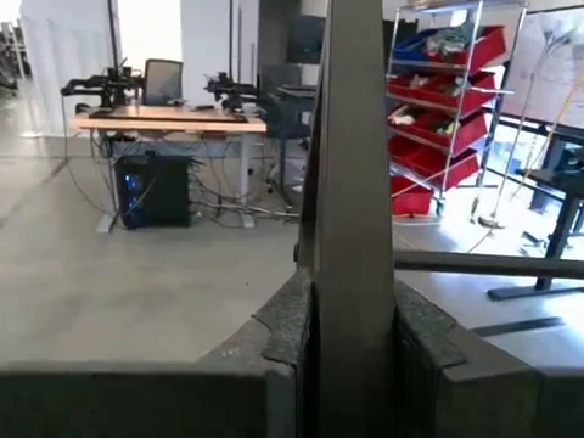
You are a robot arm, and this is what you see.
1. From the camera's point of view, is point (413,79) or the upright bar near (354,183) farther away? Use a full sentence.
Ranking the upright bar near (354,183) and point (413,79) by depth, the farther comes out as point (413,79).
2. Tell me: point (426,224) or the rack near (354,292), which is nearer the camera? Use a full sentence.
In this photo, of point (426,224) and the rack near (354,292), the one closer to the camera is the rack near (354,292).
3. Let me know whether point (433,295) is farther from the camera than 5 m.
no
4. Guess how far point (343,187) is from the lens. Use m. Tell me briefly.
The z-distance from the camera to point (343,187) is 0.09 m.
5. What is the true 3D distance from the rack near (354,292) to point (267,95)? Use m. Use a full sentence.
Between the rack near (354,292) and point (267,95), the distance is 3.21 m.
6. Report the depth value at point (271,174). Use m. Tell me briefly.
Point (271,174) is at a depth of 3.68 m.
